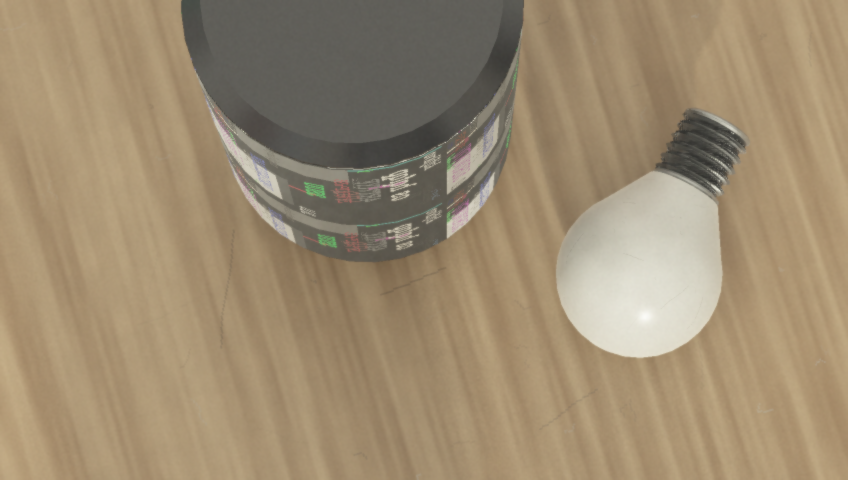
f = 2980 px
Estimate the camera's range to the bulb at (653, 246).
64.7 centimeters.
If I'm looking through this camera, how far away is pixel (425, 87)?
56.5 centimeters.
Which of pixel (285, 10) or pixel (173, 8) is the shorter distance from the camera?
Pixel (285, 10).
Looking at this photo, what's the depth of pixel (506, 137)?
64.9 centimeters.
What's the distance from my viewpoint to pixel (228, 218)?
68.5 centimeters.
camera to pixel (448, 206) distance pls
64.0 centimeters.
